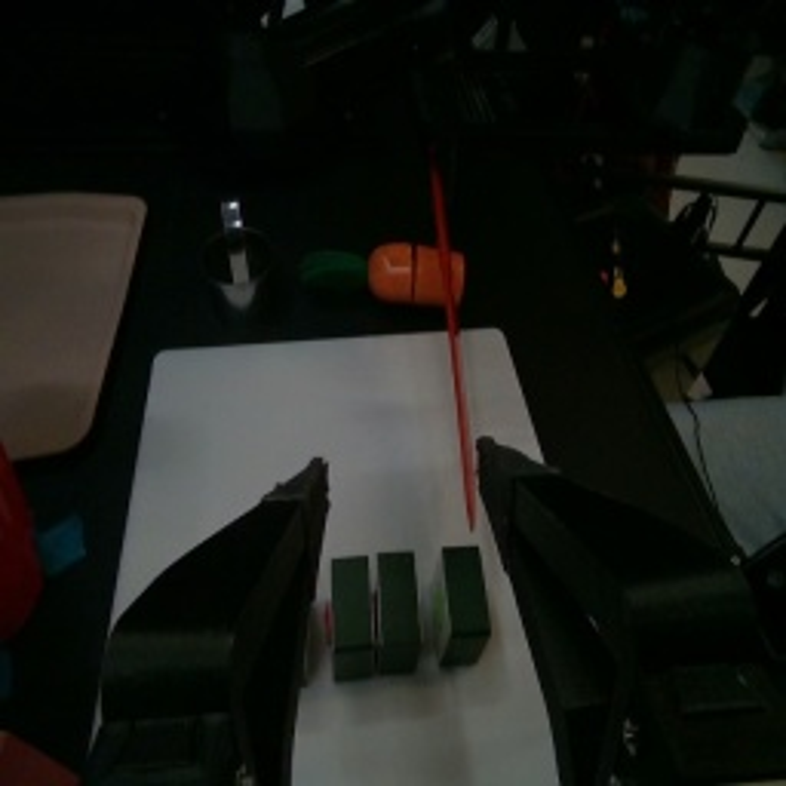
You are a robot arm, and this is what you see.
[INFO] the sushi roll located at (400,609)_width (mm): 17
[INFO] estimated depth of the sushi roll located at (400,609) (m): 0.21
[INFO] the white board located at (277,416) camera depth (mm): 304
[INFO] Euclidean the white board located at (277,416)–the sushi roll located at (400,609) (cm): 13
